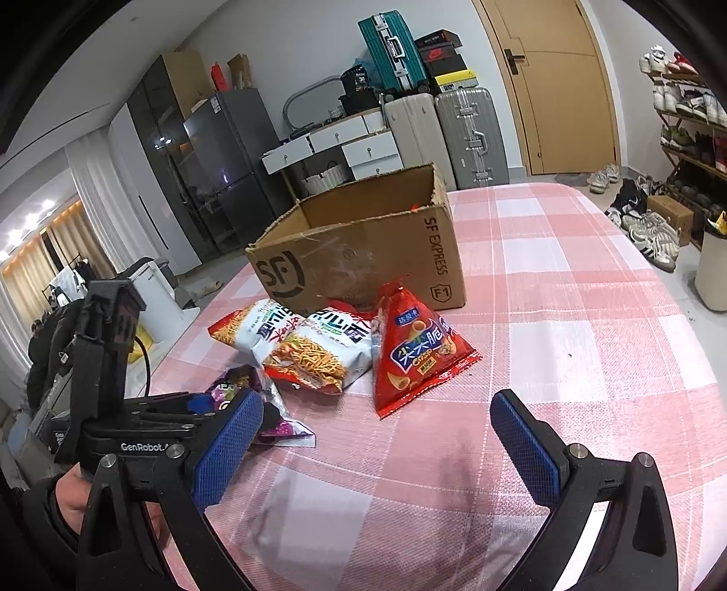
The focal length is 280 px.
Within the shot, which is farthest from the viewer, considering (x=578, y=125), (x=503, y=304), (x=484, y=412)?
(x=578, y=125)

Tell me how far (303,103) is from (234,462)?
2656 mm

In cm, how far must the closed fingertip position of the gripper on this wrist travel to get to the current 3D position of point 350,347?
9.3

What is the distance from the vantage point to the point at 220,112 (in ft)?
5.043

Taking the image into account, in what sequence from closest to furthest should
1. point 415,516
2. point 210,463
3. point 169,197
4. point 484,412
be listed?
point 210,463
point 415,516
point 484,412
point 169,197

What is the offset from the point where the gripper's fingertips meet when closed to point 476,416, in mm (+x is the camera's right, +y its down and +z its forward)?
(66, 31, 39)

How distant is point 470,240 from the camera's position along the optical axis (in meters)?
0.347

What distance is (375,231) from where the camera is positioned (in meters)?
0.217

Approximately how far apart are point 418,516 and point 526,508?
62mm

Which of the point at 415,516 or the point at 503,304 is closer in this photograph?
the point at 415,516

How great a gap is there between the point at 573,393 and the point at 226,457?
0.650 ft

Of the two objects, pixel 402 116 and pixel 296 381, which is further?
pixel 402 116

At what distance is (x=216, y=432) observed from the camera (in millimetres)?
74

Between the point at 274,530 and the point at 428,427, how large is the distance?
0.132 m

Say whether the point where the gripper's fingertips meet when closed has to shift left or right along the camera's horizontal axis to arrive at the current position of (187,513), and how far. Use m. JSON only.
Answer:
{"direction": "left", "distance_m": 0.045}

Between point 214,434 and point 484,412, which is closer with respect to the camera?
point 214,434

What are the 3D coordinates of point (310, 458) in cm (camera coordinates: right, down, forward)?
(-4.8, 10.5, 18.2)

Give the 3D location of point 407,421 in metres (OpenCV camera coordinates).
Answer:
(0.022, 0.074, 0.184)

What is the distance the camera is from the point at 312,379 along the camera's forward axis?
20.2 centimetres

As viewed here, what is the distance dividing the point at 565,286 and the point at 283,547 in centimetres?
32.0

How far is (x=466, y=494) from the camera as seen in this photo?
0.130 m

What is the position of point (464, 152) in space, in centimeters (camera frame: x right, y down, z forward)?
(59.5, -109.3, 157.8)

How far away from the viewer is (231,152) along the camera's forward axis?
5.850 feet

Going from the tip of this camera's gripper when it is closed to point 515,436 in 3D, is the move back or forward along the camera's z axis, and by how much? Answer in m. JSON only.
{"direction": "back", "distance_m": 0.046}

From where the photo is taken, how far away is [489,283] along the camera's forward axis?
26.8 centimetres

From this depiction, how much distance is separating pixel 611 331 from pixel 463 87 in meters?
2.013

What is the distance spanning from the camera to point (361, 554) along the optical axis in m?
0.117
